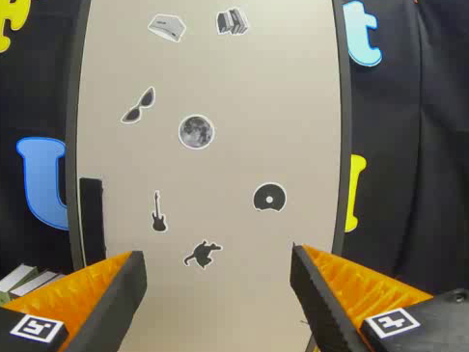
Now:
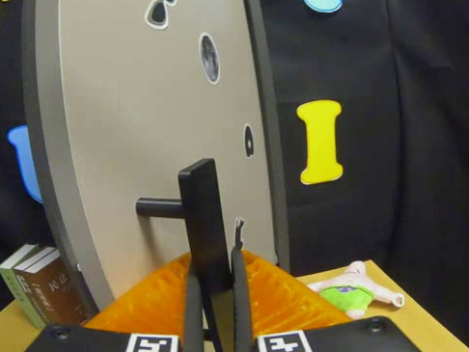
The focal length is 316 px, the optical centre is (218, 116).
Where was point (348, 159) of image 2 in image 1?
[364, 213]
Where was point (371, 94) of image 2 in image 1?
[393, 152]
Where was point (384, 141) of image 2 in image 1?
[397, 195]
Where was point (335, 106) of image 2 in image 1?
[361, 161]
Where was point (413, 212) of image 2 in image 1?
[412, 265]
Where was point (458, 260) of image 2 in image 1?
hidden
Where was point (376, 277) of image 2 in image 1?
hidden
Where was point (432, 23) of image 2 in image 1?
[462, 87]
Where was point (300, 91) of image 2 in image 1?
hidden
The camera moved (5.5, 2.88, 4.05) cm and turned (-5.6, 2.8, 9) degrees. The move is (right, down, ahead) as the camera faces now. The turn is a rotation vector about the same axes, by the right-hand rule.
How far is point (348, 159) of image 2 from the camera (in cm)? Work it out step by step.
Same point in image 1: (364, 213)
Lens distortion: too large to triangulate
Estimated depth: about 104.8 cm
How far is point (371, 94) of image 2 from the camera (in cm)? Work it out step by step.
Same point in image 1: (393, 152)
Lens distortion: too large to triangulate
Estimated depth: about 104.0 cm
